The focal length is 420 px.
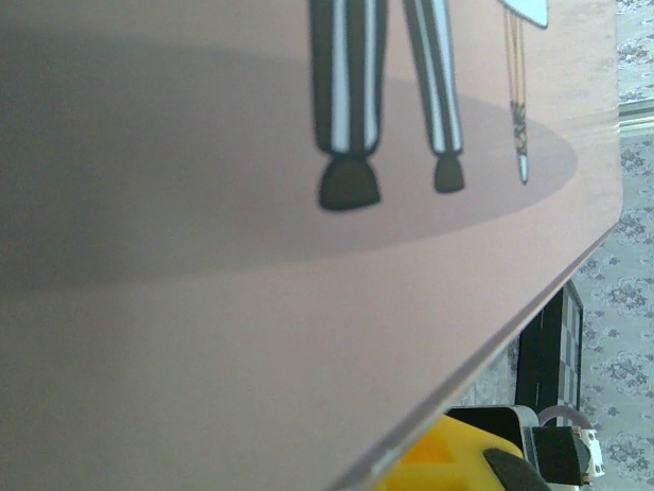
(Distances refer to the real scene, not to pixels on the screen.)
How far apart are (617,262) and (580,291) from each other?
0.07 meters

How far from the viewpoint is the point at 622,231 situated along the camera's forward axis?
26.21 inches

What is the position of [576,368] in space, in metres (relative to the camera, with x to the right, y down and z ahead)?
(0.320, 0.158, 0.524)

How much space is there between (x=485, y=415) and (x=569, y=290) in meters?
0.34

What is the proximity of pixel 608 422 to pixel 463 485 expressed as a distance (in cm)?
71.9

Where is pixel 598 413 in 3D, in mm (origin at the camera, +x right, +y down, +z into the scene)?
(410, 253, 615)

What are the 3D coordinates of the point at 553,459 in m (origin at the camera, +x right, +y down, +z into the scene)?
(0.097, 0.092, 0.174)

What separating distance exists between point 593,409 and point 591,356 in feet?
0.26

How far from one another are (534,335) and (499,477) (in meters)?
0.44

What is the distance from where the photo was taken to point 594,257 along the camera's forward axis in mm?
677

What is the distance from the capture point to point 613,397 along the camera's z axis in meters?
0.61

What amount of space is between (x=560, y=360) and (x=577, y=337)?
0.14m

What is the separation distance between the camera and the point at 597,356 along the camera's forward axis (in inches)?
25.06

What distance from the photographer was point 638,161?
67.9cm

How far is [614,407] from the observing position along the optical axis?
0.61 metres

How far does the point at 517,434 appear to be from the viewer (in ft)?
0.59

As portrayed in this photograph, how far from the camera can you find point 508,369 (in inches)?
16.20

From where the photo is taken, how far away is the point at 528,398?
0.43m
